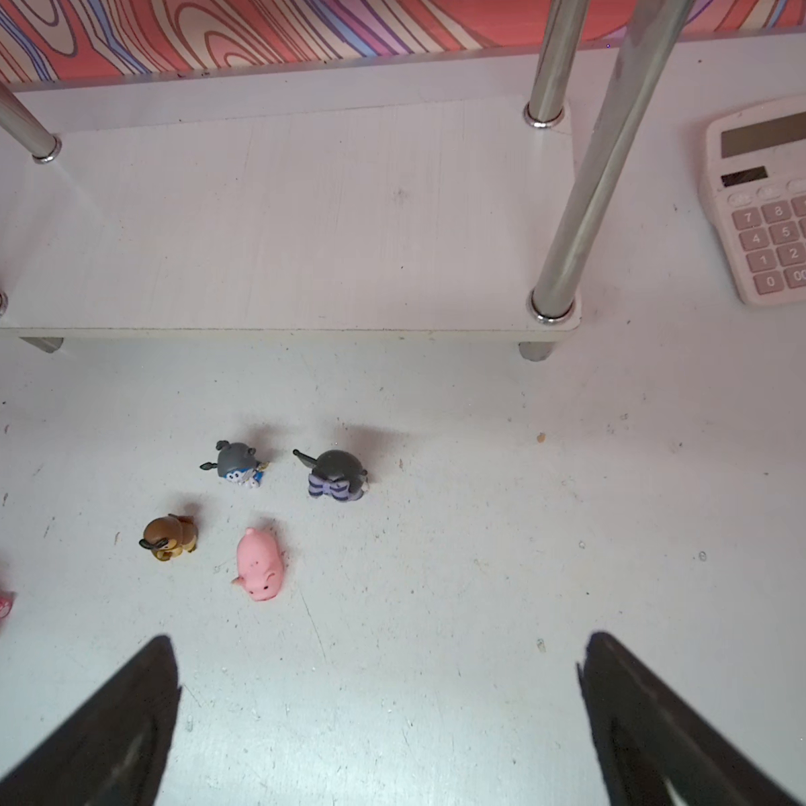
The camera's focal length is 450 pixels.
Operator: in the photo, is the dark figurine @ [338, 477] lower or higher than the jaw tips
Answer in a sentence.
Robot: The dark figurine @ [338, 477] is higher in the photo.
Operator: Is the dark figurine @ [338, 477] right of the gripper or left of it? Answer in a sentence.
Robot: The side of the gripper that the dark figurine @ [338, 477] is on is the left.
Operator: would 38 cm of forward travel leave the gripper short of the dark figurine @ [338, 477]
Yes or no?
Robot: no
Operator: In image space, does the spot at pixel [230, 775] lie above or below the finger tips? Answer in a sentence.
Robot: In the picture, the spot at pixel [230, 775] is below the finger tips.
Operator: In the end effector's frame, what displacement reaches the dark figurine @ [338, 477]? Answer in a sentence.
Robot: Measured from the fingertips in gripper coordinates, the dark figurine @ [338, 477] lies 2.9 cm to the left, 9.8 cm down and 20.0 cm forward.
